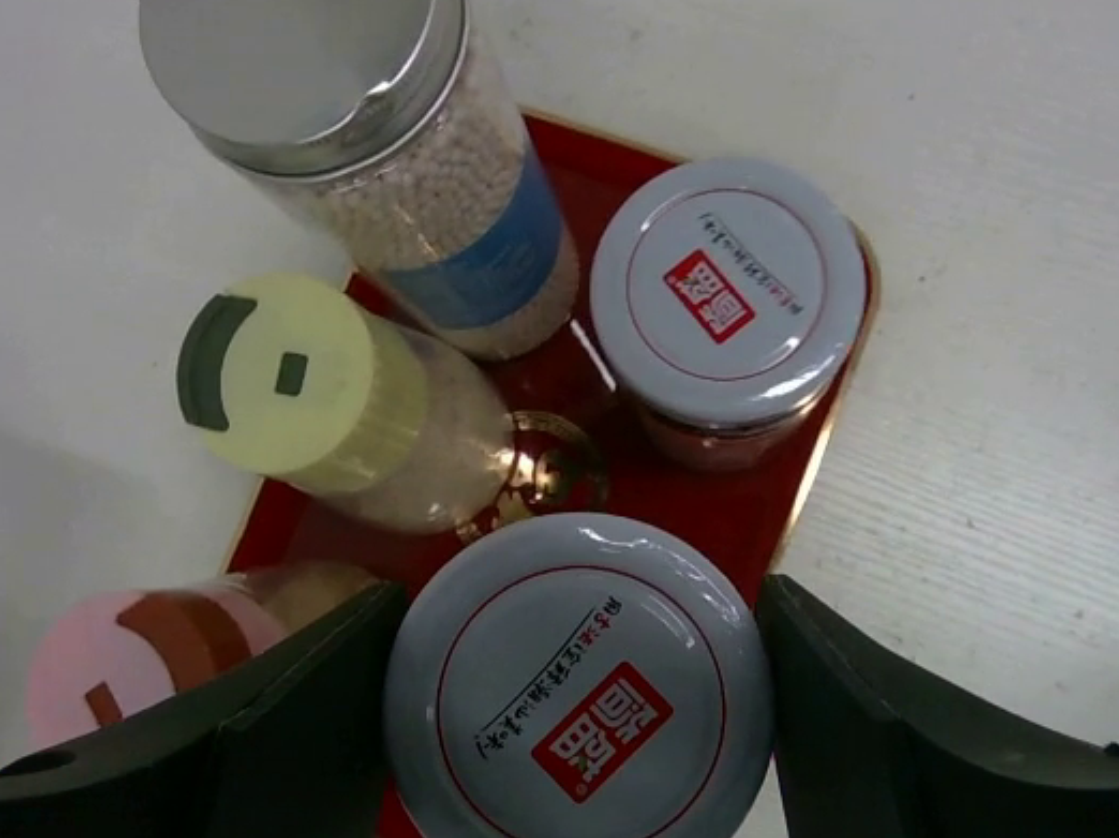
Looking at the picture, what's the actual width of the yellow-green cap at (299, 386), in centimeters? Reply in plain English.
The yellow-green cap at (299, 386): about 5.6 cm.
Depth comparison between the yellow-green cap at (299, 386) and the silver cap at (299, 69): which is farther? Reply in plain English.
The more distant is the yellow-green cap.
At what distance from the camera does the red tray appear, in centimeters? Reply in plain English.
It's about 28.6 cm away.
